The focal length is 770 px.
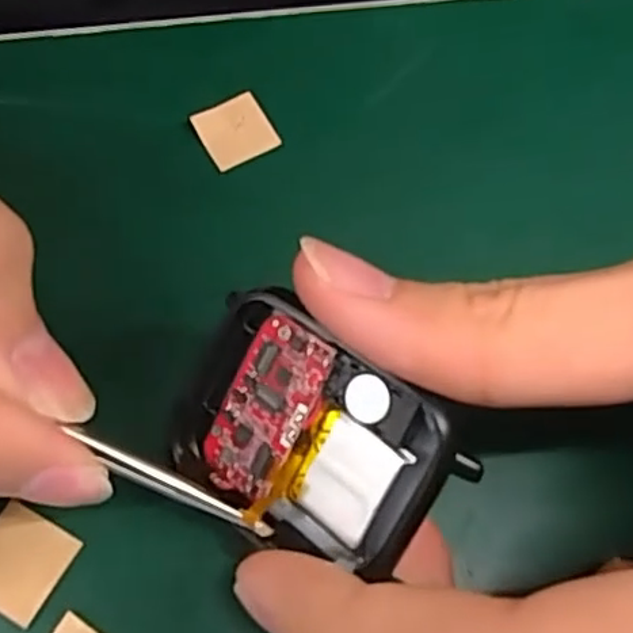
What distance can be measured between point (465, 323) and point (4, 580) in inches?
3.42

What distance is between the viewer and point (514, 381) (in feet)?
0.351

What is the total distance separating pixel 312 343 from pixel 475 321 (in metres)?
0.028

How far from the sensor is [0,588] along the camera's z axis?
5.09 inches

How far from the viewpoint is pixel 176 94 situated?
0.169m

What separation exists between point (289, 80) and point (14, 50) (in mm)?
60

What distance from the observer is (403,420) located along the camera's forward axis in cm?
11.5

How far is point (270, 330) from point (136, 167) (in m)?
0.057

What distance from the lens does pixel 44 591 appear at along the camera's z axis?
129mm

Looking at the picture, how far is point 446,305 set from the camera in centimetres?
11.0

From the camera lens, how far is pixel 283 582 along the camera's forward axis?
11.1cm

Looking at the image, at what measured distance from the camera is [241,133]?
16.9 cm

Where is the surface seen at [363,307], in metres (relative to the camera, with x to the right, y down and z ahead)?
(0.007, -0.002, 0.110)

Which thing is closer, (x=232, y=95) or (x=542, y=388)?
(x=542, y=388)

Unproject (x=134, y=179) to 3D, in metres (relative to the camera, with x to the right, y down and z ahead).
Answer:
(-0.039, -0.029, 0.161)

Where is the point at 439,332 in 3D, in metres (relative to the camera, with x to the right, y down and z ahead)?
(0.017, 0.002, 0.108)

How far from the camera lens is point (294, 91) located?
17.3cm

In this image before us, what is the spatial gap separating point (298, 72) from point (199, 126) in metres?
0.027

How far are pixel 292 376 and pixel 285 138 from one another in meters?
0.066
